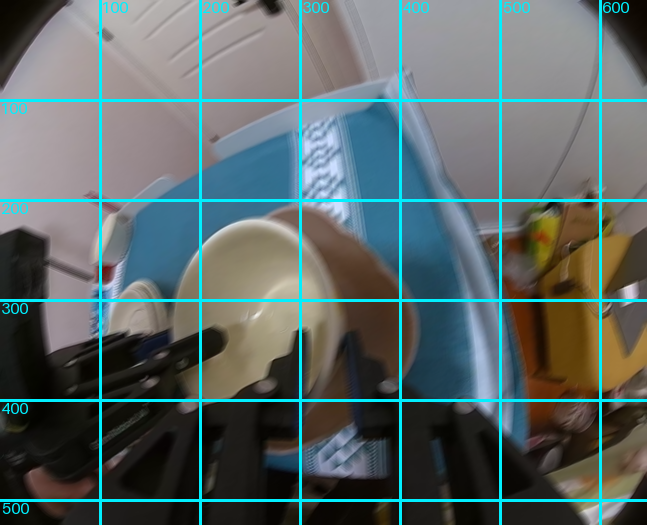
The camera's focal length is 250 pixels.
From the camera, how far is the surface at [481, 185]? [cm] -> 53.7 cm
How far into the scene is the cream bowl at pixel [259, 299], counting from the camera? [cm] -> 16.2 cm
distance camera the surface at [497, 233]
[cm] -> 70.6 cm
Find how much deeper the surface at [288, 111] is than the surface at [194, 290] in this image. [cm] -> 10.0 cm
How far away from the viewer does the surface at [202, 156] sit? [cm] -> 110.8 cm
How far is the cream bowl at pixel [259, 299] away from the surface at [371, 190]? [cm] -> 13.1 cm
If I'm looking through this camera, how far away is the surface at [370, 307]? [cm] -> 14.0 cm
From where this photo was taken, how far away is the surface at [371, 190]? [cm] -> 20.5 cm
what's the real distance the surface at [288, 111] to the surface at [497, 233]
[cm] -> 79.9 cm
